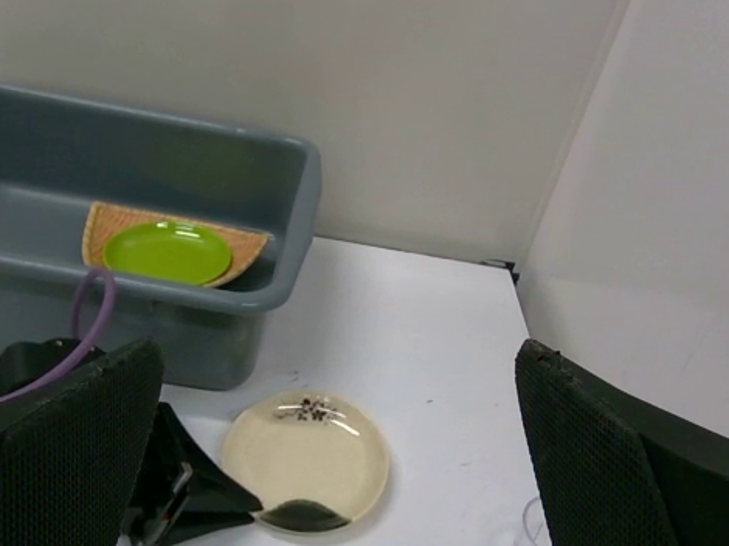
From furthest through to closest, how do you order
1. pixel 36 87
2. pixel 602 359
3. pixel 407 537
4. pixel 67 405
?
pixel 36 87 → pixel 602 359 → pixel 407 537 → pixel 67 405

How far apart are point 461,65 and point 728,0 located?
12.22 inches

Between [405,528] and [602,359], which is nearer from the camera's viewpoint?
[405,528]

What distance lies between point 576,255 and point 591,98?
8.16 inches

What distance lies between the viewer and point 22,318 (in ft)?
1.820

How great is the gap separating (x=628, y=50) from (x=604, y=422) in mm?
724

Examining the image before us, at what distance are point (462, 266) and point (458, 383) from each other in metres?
0.249

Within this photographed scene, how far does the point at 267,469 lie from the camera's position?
54.7 cm

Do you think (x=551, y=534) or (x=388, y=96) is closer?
(x=551, y=534)

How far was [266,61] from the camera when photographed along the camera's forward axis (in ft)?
2.541

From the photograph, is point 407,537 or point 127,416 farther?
point 407,537

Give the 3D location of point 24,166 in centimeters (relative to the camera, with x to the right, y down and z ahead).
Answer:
(-46.6, -14.5, 82.5)

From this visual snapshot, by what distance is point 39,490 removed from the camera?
3.65 inches

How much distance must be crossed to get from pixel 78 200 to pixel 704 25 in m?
0.778

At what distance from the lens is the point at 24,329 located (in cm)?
56.5

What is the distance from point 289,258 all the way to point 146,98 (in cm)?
38.9

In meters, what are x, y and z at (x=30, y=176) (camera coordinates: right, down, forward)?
(-0.461, -0.134, 0.831)

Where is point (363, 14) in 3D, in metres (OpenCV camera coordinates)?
(-0.001, -0.314, 0.738)

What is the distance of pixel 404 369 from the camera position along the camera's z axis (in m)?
0.694

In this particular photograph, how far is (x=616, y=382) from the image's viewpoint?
0.613m

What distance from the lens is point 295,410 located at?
604 millimetres

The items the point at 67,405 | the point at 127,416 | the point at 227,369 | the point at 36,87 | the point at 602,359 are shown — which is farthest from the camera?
the point at 36,87

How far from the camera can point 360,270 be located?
84.0 centimetres
